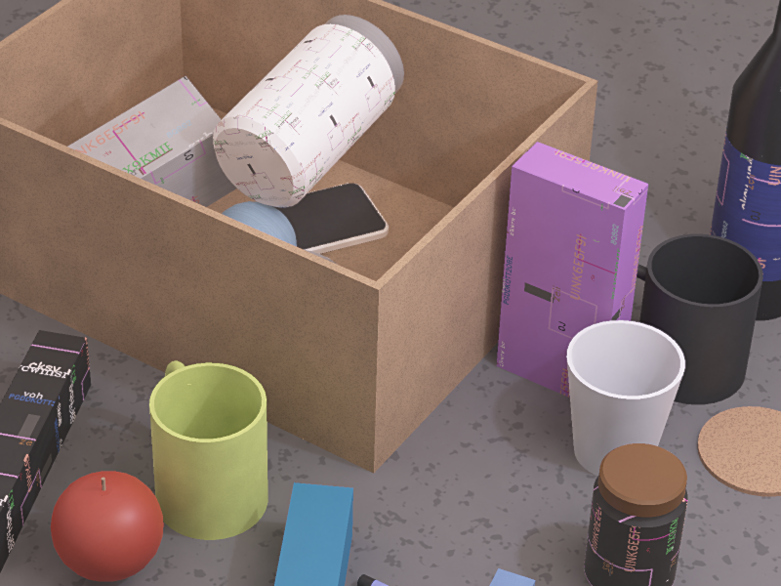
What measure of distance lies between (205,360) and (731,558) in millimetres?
404

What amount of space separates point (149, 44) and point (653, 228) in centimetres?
44.9

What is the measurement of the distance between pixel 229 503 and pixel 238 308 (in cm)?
14.4

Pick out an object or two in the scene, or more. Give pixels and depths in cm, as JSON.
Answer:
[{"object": "mug", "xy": [704, 326], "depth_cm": 151.8}, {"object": "cup", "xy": [621, 372], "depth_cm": 152.0}]

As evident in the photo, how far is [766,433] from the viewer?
153.9 cm

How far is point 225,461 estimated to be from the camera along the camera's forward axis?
55.27 inches

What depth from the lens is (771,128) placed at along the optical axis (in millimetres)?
1528

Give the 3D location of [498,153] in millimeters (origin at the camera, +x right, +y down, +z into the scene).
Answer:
(86, -111, 1678)

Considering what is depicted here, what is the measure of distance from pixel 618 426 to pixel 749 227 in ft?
0.727

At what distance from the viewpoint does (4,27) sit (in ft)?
6.345

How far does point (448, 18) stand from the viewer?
1966mm

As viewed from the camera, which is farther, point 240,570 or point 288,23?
point 288,23

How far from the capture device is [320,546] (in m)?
1.384

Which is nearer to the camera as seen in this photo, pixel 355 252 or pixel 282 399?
pixel 282 399

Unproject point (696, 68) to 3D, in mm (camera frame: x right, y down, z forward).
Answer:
(277, -203, 1911)

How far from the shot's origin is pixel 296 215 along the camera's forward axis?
1712 mm

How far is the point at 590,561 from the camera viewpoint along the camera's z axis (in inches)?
55.49

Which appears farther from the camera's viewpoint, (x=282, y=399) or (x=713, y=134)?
(x=713, y=134)
